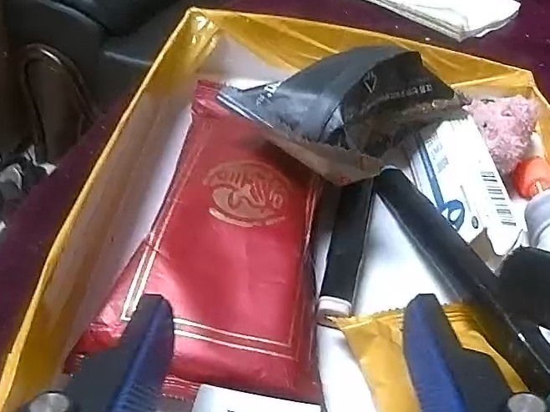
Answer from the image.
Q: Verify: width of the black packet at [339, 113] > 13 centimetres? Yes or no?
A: no
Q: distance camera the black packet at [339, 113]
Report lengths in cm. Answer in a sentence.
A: In camera coordinates, the black packet at [339, 113] has a depth of 20.3 centimetres.
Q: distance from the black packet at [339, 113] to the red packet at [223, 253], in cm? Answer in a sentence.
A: The distance separating the black packet at [339, 113] and the red packet at [223, 253] is roughly 7.2 centimetres.
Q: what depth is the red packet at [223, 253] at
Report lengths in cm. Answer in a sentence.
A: The red packet at [223, 253] lies at roughly 18.0 centimetres from the camera.
